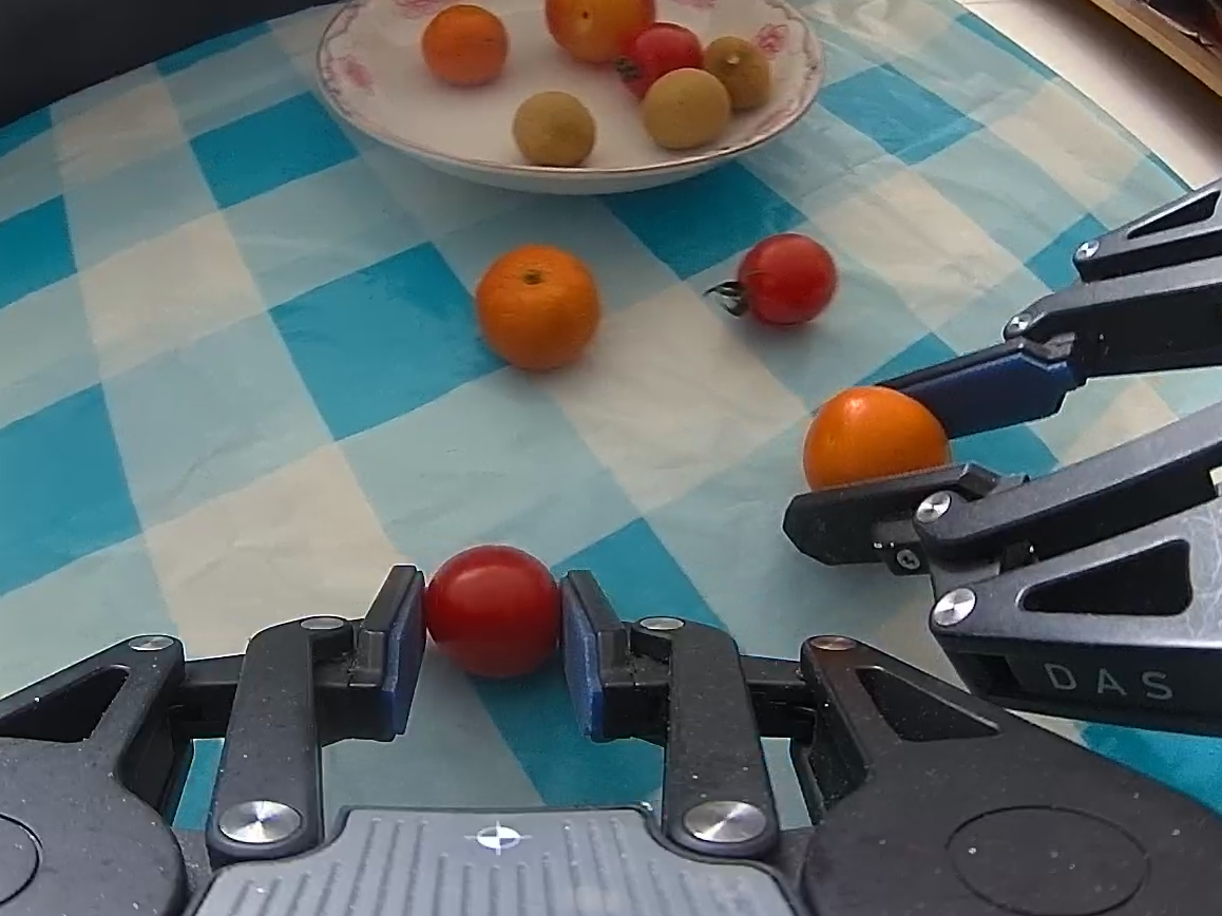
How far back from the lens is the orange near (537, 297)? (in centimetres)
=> It's roughly 18.8 cm from the lens.
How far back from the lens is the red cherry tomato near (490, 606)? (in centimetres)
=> It's roughly 13.8 cm from the lens.
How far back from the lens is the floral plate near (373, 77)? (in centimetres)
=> It's roughly 26.2 cm from the lens.
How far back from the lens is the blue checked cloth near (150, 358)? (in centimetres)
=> It's roughly 21.0 cm from the lens.
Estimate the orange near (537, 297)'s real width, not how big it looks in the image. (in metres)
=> About 0.030 m, judging by the image.
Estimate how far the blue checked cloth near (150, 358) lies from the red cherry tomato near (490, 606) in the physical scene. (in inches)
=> Close to 5.2 in.
